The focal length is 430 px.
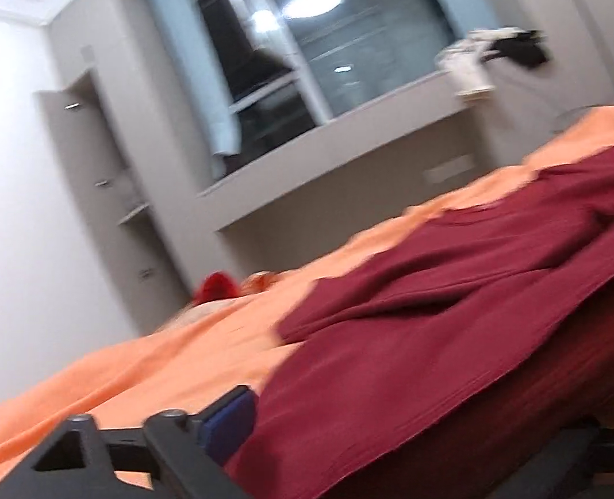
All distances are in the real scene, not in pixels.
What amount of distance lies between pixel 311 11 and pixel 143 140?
4.553 feet

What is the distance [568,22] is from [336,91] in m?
1.47

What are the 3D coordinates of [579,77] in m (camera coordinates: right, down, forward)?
(1.194, -0.827, 1.569)

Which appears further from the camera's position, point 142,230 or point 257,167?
point 142,230

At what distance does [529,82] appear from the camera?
5.372 ft

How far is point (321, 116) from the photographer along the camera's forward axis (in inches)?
99.42

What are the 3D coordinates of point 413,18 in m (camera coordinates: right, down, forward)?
(0.623, -1.520, 2.459)

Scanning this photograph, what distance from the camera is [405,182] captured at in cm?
234.3

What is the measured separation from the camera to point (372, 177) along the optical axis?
2.37 metres

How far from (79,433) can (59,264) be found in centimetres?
201.2

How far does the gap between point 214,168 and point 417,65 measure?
1398 millimetres

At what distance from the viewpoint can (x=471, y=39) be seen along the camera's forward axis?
1.81 m

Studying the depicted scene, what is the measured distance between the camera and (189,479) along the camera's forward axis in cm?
7.1

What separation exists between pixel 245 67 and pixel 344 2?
0.78m

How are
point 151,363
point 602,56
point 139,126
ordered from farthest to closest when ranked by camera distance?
1. point 139,126
2. point 602,56
3. point 151,363

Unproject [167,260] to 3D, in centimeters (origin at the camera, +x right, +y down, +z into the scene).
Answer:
(-83.7, 5.0, 248.6)

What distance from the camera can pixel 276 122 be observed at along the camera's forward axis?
8.830 ft

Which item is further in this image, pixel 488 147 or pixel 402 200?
pixel 402 200

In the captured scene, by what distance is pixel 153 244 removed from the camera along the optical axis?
2439 millimetres

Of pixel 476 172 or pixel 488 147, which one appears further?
pixel 476 172

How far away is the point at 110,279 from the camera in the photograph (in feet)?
6.64

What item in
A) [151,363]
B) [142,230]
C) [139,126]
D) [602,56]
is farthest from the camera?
[142,230]

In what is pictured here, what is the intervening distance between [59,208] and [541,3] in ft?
8.14
